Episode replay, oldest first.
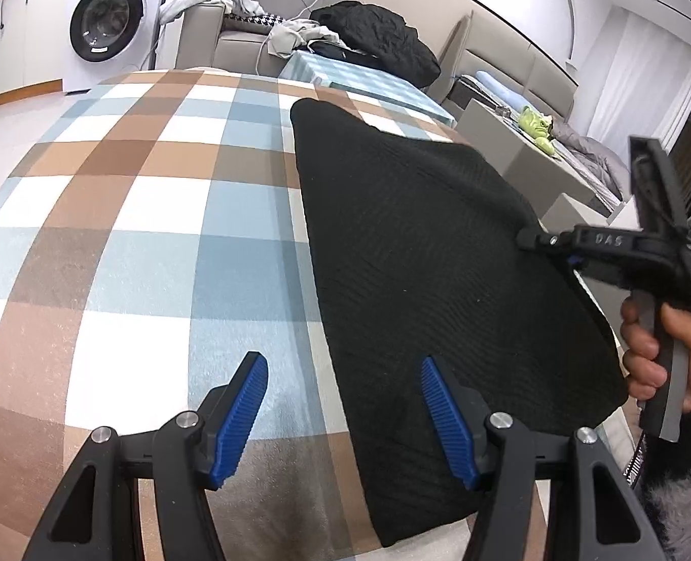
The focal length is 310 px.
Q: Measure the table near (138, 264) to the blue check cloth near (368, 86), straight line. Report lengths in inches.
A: About 51.0 inches.
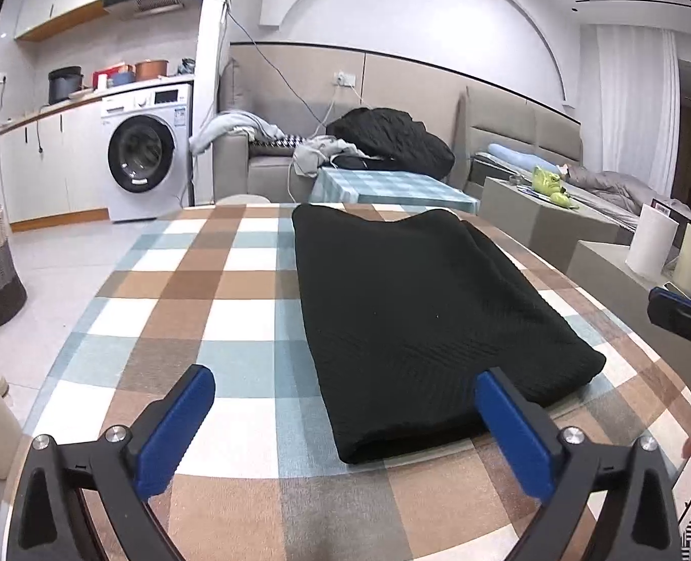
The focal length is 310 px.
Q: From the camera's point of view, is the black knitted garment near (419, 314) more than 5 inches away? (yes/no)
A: Yes.
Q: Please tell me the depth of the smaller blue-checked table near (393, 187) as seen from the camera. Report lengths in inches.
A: About 57.9 inches.
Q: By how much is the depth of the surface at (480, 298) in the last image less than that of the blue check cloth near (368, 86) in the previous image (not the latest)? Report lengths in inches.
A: 32.3 inches.
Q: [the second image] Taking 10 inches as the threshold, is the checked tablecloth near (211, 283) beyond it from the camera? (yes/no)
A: Yes.
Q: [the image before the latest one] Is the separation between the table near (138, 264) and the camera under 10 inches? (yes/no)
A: Yes.
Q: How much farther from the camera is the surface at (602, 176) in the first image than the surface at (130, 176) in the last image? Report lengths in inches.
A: 10.3 inches.
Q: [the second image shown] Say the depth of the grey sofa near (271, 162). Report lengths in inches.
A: About 70.6 inches.
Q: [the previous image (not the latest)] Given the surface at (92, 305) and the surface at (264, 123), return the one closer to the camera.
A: The surface at (92, 305).
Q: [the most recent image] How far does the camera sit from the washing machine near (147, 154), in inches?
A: About 64.6 inches.
